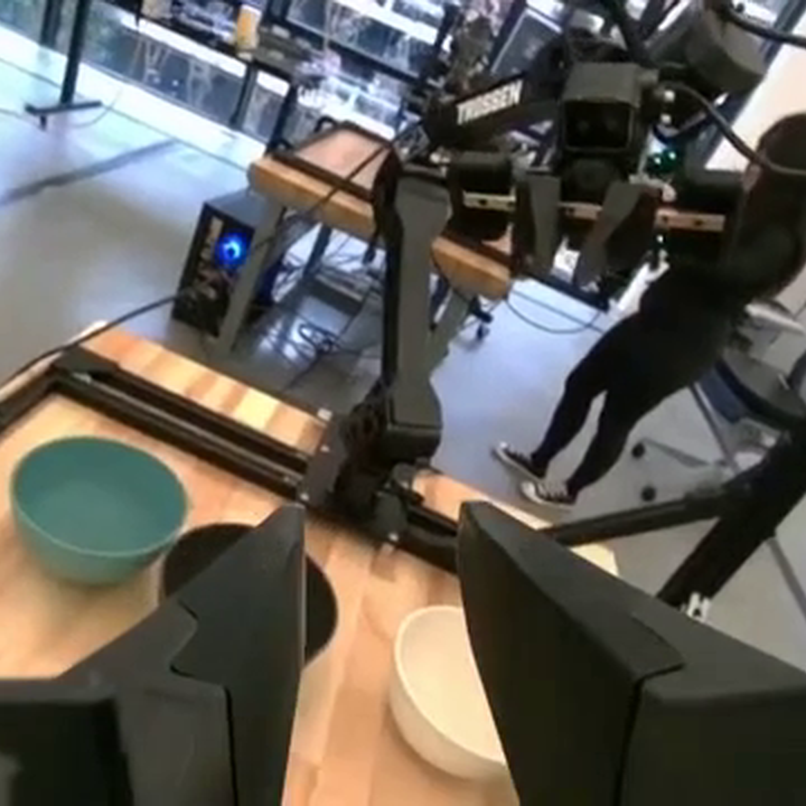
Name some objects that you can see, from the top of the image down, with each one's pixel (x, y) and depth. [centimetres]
1. black computer tower: [222, 238]; 276.1 cm
2. teal bowl: [95, 511]; 65.9 cm
3. white bowl: [437, 699]; 63.6 cm

